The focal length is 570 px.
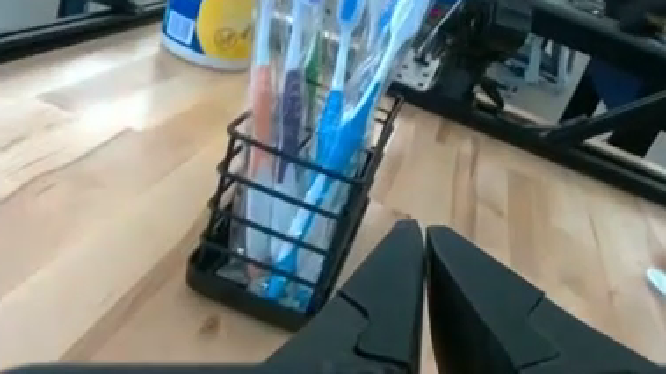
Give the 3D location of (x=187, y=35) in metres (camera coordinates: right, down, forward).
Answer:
(-0.128, -0.134, 0.505)

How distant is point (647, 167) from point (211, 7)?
0.48m

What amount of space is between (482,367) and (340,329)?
0.02 meters

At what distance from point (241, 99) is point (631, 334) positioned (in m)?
0.34

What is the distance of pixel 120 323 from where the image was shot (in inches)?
10.89

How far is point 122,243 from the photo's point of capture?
0.32 m

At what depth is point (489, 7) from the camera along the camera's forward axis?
0.59 metres

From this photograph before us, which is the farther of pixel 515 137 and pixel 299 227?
pixel 515 137

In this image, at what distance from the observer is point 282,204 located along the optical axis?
0.27 m

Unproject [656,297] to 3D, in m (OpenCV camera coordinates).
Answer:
(0.237, 0.081, 0.405)

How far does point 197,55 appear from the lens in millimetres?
513

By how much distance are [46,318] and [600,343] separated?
26.4cm

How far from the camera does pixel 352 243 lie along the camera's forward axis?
359mm

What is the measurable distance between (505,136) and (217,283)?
0.37 m

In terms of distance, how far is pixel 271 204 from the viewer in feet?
0.89

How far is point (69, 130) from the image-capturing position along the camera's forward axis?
0.39 metres

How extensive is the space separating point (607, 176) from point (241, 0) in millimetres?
390

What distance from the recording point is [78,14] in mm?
520

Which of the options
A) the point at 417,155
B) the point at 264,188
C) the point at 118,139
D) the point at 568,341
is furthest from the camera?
the point at 417,155

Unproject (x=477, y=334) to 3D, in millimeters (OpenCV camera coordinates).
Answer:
(19, 19, 73)

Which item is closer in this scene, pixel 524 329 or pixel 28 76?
pixel 524 329

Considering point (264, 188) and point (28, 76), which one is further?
point (28, 76)

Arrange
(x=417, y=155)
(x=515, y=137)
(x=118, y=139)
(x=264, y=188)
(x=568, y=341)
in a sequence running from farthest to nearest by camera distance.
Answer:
(x=515, y=137) > (x=417, y=155) > (x=118, y=139) > (x=264, y=188) > (x=568, y=341)
